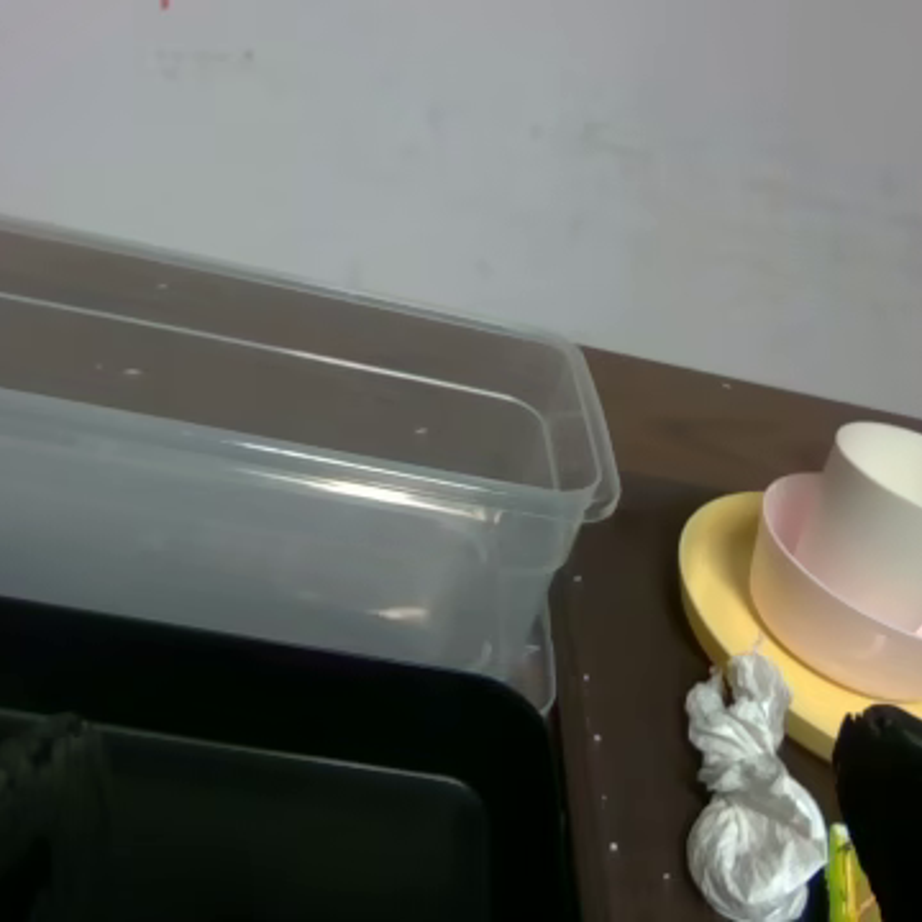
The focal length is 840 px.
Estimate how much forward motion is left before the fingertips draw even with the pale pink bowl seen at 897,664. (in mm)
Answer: Roughly 195mm ahead of the tips.
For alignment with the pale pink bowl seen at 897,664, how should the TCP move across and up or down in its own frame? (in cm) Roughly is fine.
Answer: In the gripper's frame, pointing the fingers straight at the pale pink bowl seen at 897,664 calls for a shift of 17cm right and 15cm down.
